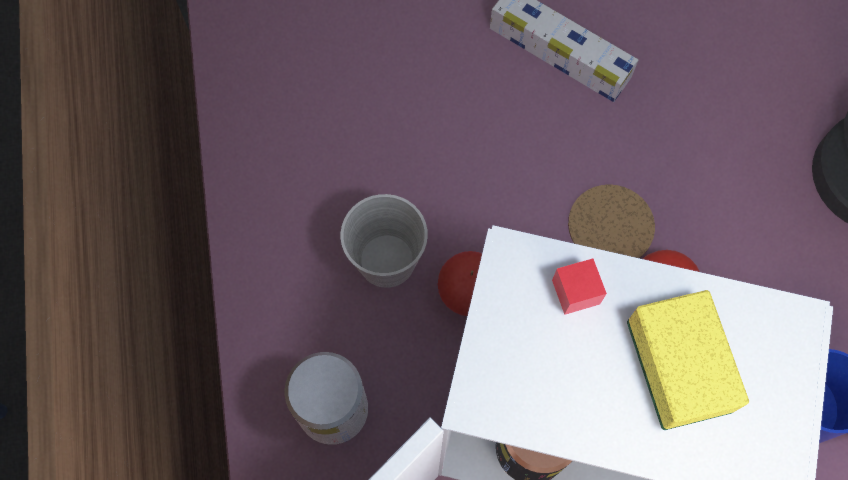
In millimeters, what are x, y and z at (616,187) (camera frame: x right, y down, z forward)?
(219, -60, 1103)

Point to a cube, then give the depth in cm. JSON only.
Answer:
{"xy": [579, 286], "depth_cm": 71.7}

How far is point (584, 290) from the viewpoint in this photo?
0.716m

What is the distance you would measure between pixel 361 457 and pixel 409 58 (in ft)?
1.552

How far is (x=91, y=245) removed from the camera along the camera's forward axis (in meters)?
0.896

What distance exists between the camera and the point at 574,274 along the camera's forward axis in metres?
0.720

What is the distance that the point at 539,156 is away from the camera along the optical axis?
44.10 inches

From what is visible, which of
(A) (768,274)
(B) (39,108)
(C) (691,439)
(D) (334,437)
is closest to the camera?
(C) (691,439)

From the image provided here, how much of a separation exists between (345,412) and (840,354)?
486 millimetres

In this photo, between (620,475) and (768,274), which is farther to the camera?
(768,274)

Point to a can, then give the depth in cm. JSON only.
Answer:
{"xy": [327, 397], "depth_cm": 91.5}

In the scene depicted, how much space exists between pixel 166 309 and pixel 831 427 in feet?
2.491

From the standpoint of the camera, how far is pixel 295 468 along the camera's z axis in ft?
3.282

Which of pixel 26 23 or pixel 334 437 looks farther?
pixel 334 437

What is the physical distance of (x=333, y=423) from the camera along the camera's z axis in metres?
0.907

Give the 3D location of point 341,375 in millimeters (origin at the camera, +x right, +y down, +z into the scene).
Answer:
(-78, 129, 922)

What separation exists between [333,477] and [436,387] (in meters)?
0.141

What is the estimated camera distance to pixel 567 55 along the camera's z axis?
1.120 meters

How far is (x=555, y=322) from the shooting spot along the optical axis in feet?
2.419
